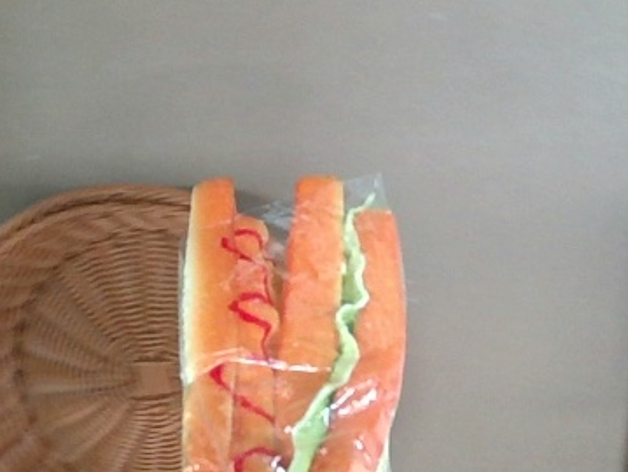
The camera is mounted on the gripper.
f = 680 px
**For this image, determine the depth of the basket at (62, 360).**
About 0.52 metres

**distance from camera to the sandwich at (289, 413)?**
About 0.12 metres

**Can you tell if pixel (196, 371) is closer to the camera than pixel (578, 457)? Answer yes or no.**
Yes

**Pixel (364, 102): more than 1 metre from the lens or not? Answer yes or no.**
No

